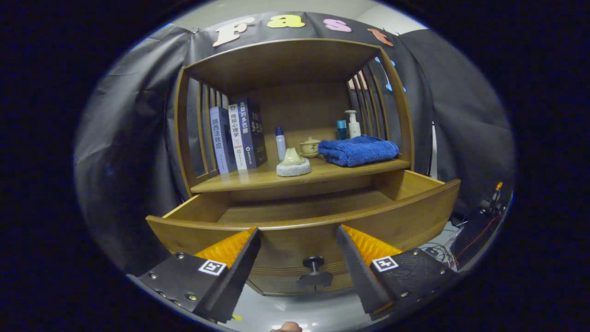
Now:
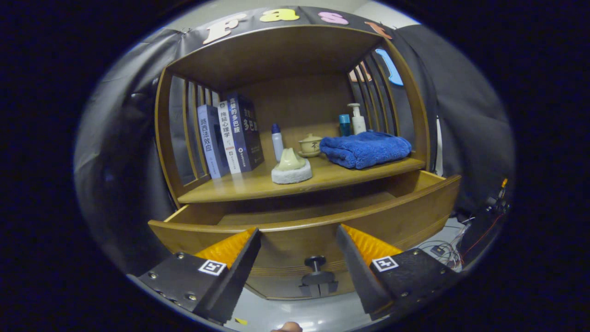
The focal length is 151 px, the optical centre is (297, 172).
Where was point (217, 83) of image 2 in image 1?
[227, 86]
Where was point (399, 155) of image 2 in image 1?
[386, 156]
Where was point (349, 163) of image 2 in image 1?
[341, 161]
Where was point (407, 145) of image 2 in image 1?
[394, 148]
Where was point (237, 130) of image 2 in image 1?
[245, 131]
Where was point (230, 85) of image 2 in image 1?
[239, 89]
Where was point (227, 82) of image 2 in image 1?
[236, 86]
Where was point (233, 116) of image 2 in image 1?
[242, 118]
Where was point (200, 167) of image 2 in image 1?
[210, 162]
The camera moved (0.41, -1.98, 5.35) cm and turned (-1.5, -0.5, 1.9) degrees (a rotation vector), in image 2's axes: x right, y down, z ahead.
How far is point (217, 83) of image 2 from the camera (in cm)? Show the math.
Same point in image 1: (227, 86)
Lens distortion: too large to triangulate
Depth by eye ≈ 37.7 cm
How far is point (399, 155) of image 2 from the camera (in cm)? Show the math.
Same point in image 1: (386, 156)
Lens distortion: too large to triangulate
Depth by eye ≈ 25.7 cm
